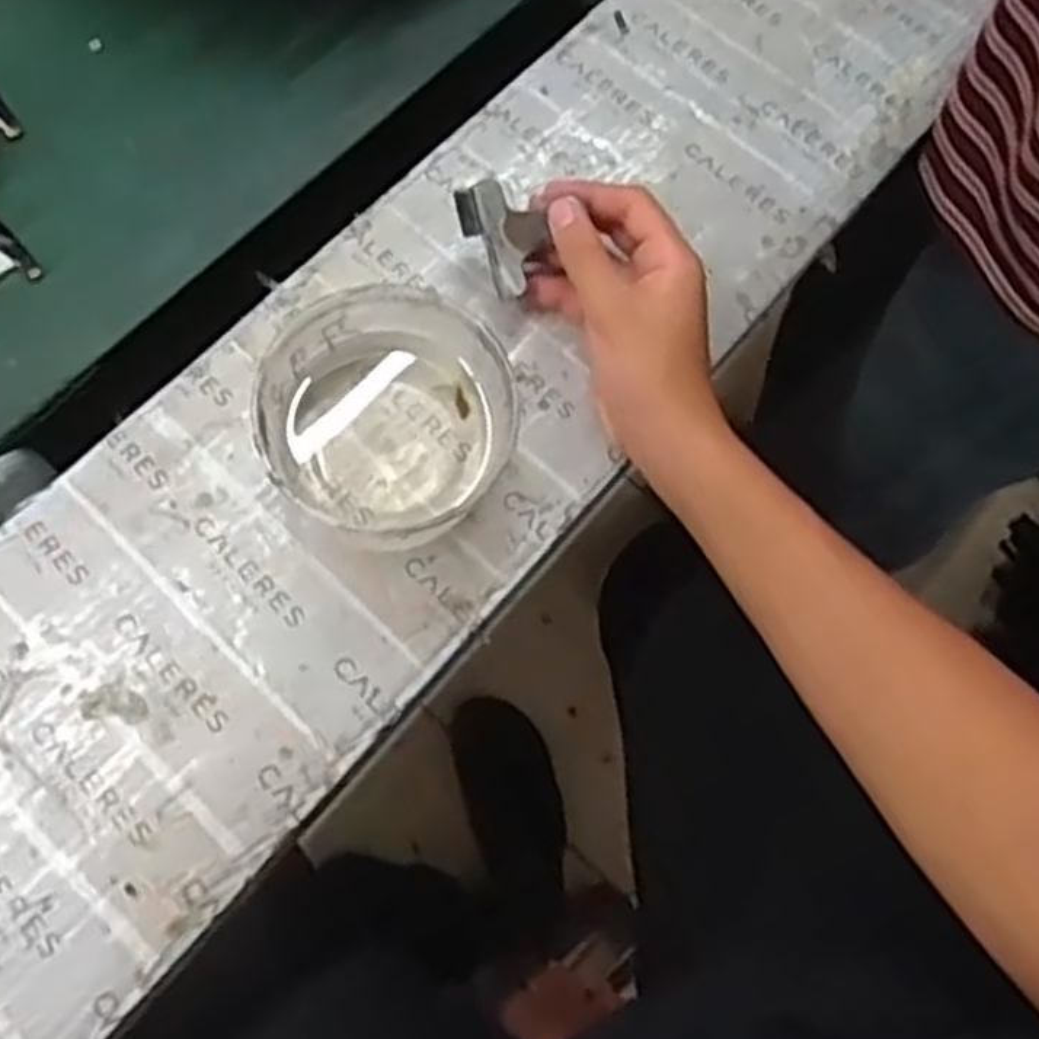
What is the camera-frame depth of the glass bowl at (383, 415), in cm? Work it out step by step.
Edges: (249, 415), (517, 415)
Actual span across the line of sight ≈ 12.6 cm
Apparent span = 517 − 249 = 268 px
Focal length ≈ 1070 px
Distance = focal length × actual span / apparent span = 1070 × 12.6 / 268 = 50.3 cm
